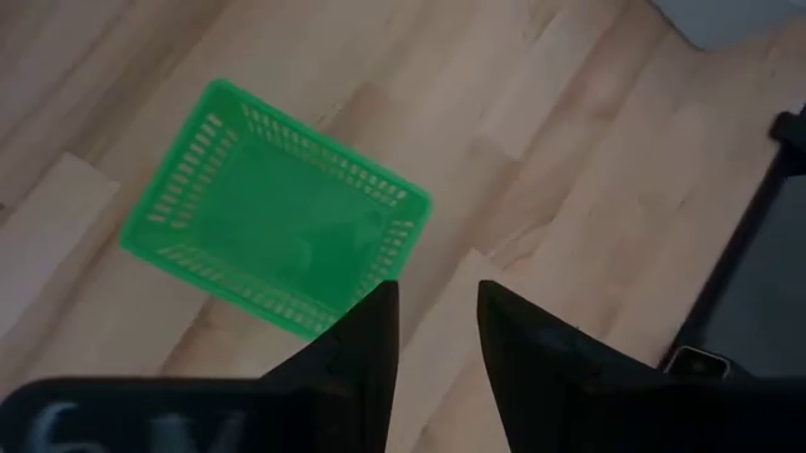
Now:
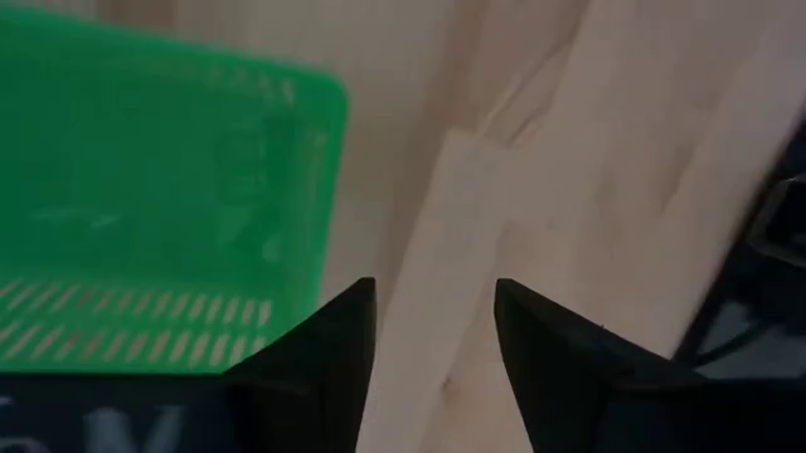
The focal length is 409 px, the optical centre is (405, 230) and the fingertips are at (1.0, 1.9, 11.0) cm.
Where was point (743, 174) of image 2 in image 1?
[659, 333]
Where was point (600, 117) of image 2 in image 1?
[561, 272]
